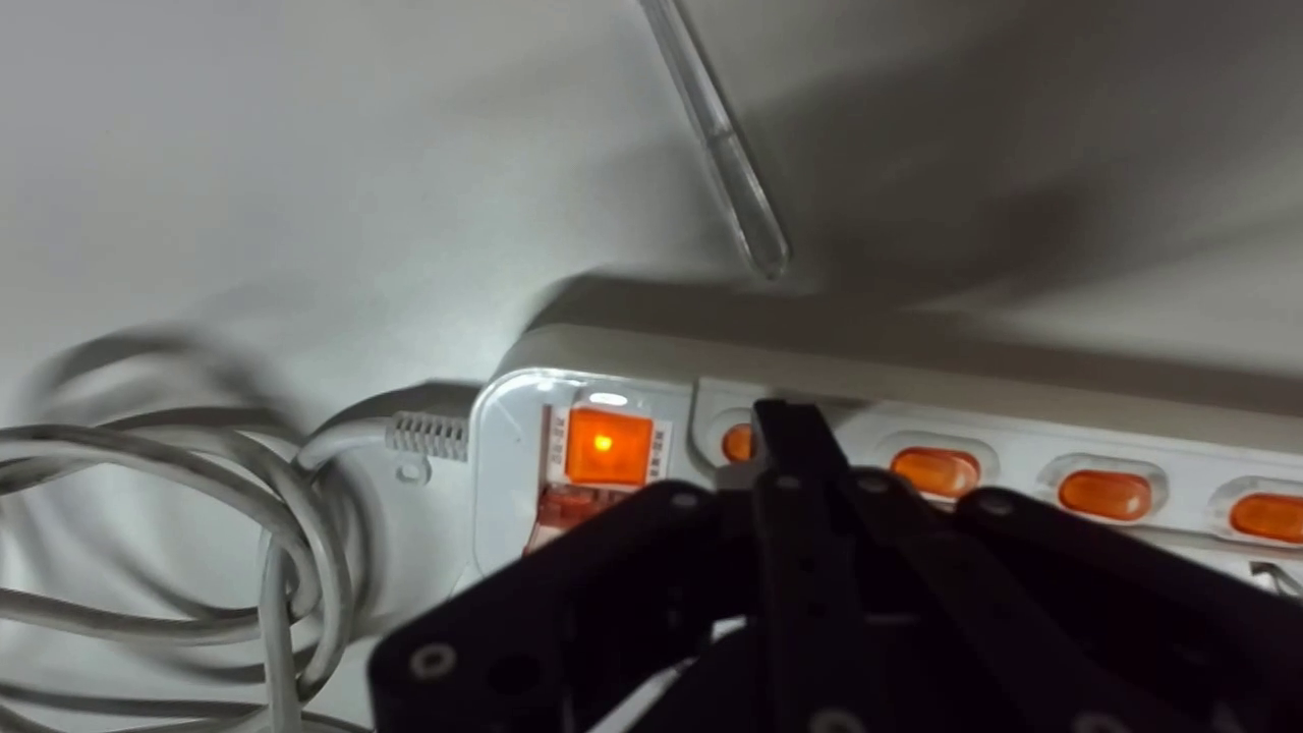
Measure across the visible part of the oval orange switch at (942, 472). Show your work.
Actual size ≈ 2.3 cm
Edges: (890, 467), (980, 477)
Apparent size = sqrt((980 - 890)^2 + (477 - 467)^2) = 91 px
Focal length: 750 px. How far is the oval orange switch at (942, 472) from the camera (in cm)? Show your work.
Depth = focal length * actual size / apparent size = 750 * 2.3 / 91 = 19.0 cm
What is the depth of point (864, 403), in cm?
18.2
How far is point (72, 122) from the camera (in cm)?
20.3
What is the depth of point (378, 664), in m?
0.083
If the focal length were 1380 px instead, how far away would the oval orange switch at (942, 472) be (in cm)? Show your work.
Depth = focal length * actual size / apparent size = 1380 * 2.3 / 91 = 34.9 cm
